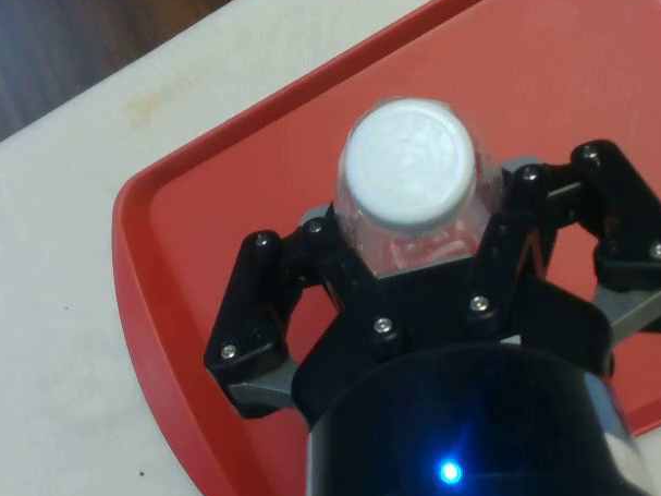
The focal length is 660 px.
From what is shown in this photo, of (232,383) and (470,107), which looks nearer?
(232,383)

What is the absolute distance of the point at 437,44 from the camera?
0.390m

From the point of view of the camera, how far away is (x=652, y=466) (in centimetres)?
35.7

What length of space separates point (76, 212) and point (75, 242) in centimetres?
2.0

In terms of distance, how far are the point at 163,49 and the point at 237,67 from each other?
52mm

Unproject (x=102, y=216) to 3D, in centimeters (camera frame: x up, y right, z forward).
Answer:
(2.0, -14.7, 43.0)

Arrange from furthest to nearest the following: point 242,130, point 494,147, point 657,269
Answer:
point 242,130, point 494,147, point 657,269

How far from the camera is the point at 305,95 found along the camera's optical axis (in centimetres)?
40.0

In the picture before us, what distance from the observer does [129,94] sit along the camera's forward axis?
1.415ft

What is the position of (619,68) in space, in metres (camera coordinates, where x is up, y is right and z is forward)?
(0.099, 0.159, 0.370)

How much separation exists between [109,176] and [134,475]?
0.191 metres

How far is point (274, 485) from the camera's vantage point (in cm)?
39.3

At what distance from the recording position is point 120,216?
0.406 m

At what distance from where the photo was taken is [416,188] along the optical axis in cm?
16.9

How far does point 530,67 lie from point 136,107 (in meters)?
0.243

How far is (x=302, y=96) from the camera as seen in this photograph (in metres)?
0.400

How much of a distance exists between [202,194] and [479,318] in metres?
0.304

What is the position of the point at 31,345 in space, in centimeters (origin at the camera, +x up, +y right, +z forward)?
(-6.4, -19.6, 43.6)

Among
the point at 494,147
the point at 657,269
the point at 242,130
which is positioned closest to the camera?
the point at 657,269

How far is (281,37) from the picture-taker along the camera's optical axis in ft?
1.351

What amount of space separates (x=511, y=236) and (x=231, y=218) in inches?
10.93

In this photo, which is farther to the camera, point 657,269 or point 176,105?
point 176,105

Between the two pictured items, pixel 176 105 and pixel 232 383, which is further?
pixel 176 105
